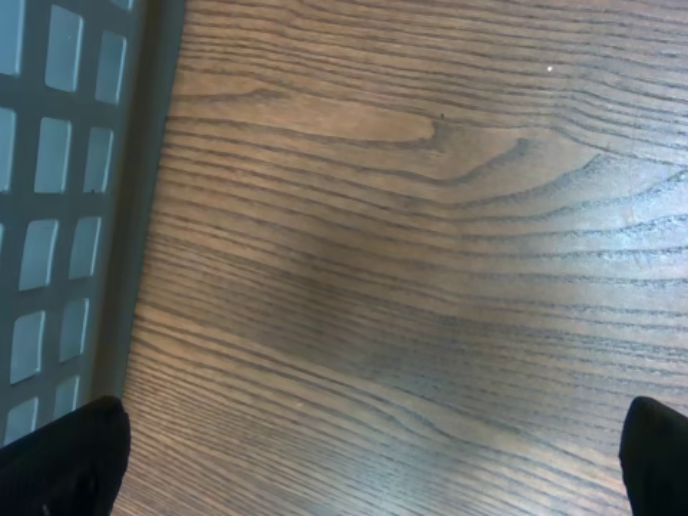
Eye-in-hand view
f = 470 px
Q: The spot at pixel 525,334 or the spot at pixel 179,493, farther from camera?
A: spot at pixel 179,493
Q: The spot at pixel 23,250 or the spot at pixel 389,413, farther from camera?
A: spot at pixel 389,413
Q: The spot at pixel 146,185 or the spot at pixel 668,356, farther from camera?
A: spot at pixel 146,185
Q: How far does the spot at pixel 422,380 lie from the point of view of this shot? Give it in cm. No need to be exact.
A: 21
